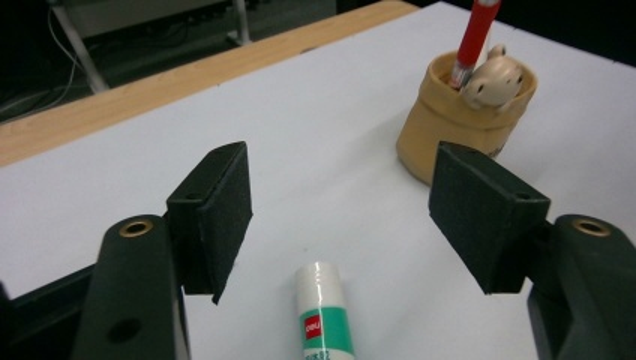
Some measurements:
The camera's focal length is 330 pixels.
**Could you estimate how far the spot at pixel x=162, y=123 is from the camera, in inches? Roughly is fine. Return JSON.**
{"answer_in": 12}

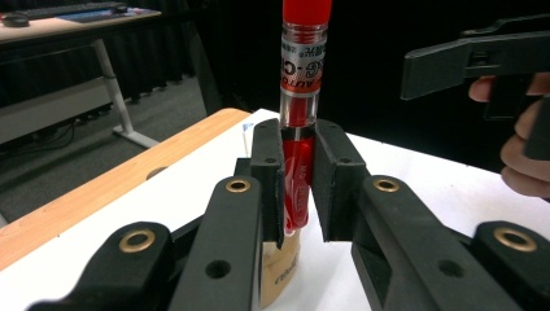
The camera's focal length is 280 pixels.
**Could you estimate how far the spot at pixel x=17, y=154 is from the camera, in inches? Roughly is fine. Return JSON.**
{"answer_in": 66}

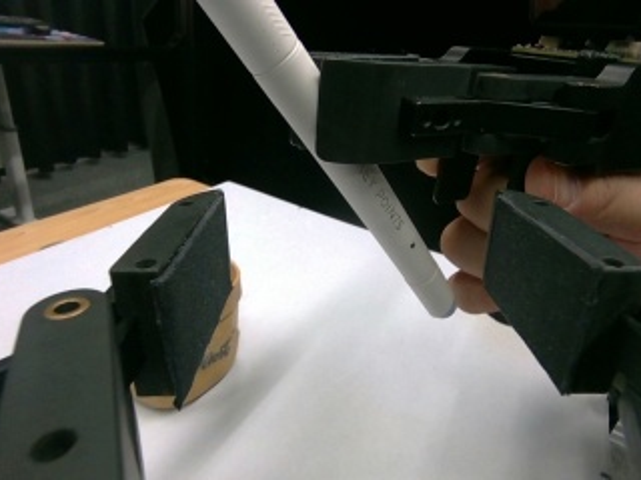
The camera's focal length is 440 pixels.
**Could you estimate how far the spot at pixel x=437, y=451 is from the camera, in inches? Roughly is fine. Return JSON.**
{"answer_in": 11}

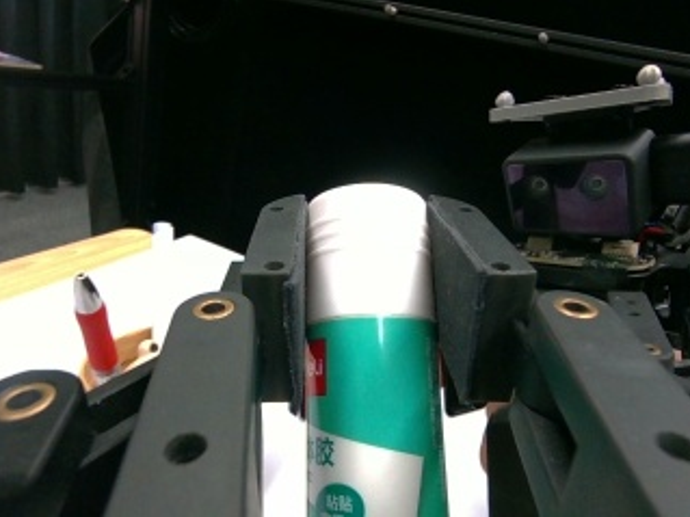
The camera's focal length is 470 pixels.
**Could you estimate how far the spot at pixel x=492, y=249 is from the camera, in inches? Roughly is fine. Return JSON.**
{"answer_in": 3}

